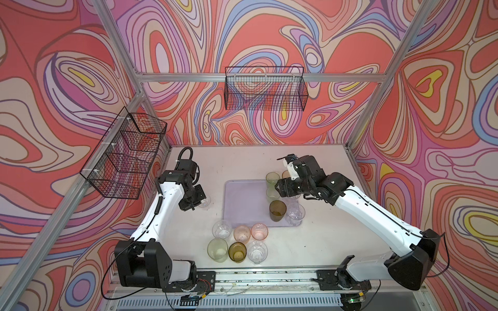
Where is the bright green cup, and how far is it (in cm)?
(272, 177), 98.0 cm
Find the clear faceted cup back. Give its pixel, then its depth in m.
(296, 213), 0.920 m
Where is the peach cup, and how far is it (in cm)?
(242, 233), 86.2 cm
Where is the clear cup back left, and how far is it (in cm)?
(222, 228), 86.9 cm
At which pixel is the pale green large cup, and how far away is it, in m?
(217, 249), 0.832 m
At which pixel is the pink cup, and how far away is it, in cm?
(259, 231), 87.0 cm
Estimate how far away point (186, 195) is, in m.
0.646
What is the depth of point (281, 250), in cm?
83.2
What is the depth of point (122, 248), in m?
0.399
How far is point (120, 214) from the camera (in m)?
0.827
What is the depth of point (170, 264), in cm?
46.7
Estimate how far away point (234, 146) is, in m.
1.260
